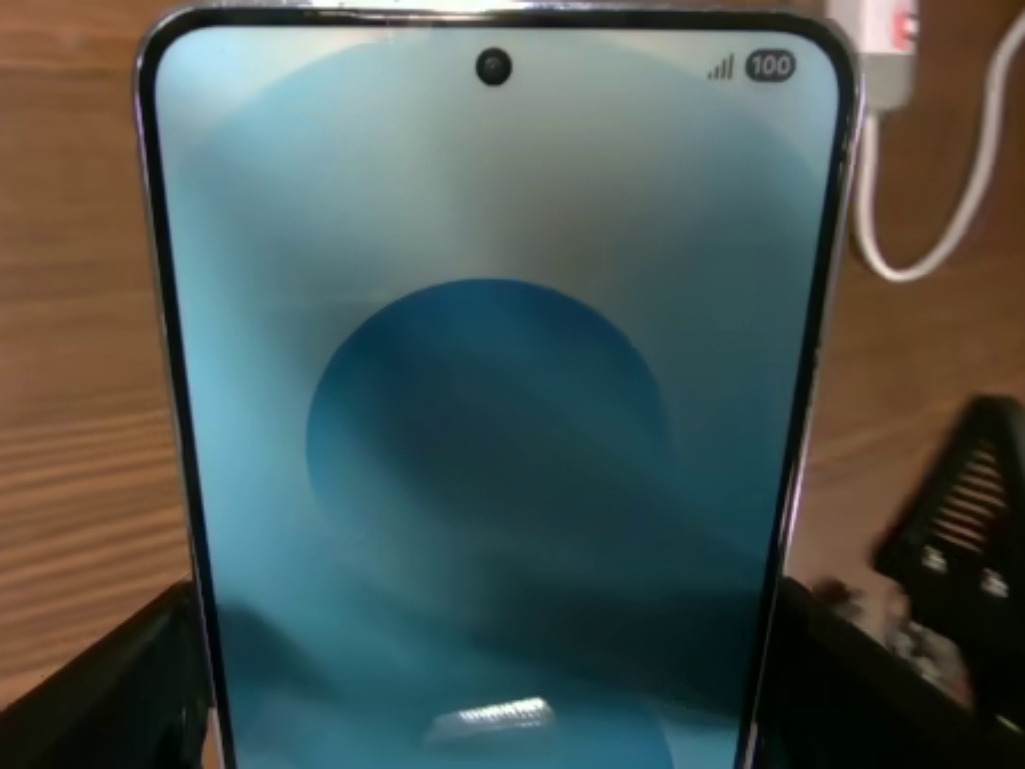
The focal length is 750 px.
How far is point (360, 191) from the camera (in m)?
0.075
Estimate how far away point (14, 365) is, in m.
0.259
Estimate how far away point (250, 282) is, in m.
0.077
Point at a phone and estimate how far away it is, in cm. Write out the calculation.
Position in the image: (495, 197)
Edges: (172, 383), (811, 383)
Span in the image = 811 - 172 = 639 px
True span: about 6.9 cm
Distance = focal length * true span / span in the image = 750 * 6.9 / 639 = 8.1 cm
